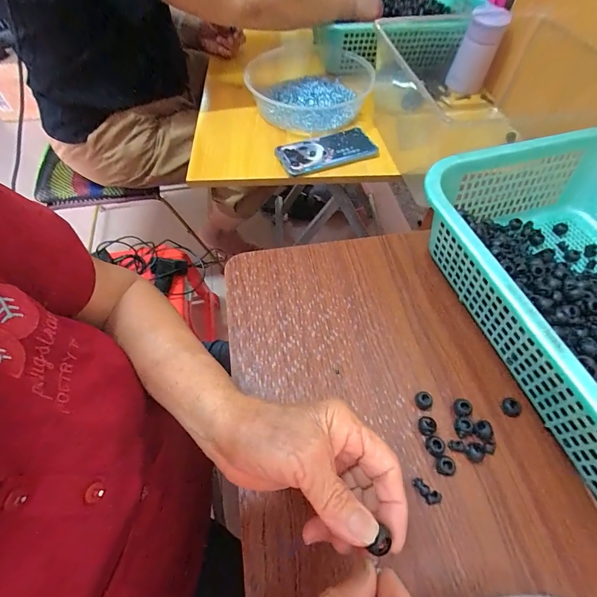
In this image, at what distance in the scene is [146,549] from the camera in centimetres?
27.8

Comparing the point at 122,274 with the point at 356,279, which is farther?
the point at 356,279

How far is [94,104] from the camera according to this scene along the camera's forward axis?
2.129 ft

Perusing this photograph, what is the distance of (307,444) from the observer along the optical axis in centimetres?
18.8

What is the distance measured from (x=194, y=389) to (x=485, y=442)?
0.249 meters

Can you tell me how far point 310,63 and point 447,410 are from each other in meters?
0.793

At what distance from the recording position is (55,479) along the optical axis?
197 millimetres

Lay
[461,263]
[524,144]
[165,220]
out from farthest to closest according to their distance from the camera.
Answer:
[165,220], [524,144], [461,263]

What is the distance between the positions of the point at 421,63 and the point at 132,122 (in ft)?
2.282

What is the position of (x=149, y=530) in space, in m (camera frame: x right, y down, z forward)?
(-0.127, 0.198, 0.281)

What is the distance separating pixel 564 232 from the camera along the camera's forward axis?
43.2cm

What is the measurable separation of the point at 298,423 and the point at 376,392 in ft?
0.481

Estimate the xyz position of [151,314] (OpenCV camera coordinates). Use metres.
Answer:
(-0.130, 0.014, 0.291)

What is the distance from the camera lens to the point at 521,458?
0.292 meters

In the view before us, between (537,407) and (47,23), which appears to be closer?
(537,407)

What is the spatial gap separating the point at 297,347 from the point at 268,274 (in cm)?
10.1

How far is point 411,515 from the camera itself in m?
0.264

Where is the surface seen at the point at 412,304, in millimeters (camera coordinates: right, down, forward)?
(128, 6, 372)

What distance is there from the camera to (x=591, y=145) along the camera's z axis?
0.408 m

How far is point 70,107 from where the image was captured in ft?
2.129

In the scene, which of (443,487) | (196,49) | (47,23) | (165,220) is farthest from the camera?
(165,220)

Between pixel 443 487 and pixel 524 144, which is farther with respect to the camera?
pixel 524 144

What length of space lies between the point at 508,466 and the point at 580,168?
389mm
